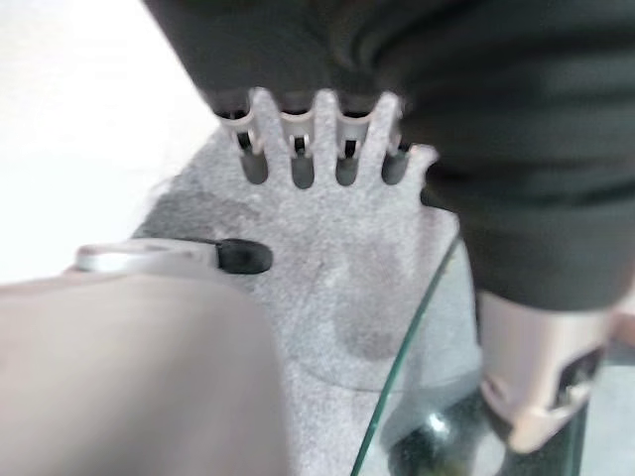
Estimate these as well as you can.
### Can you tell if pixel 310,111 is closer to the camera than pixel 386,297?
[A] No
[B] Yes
[B] Yes

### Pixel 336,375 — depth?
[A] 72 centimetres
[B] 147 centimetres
[A] 72 centimetres

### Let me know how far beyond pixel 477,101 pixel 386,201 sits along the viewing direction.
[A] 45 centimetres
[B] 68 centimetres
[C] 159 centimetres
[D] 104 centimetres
[B] 68 centimetres

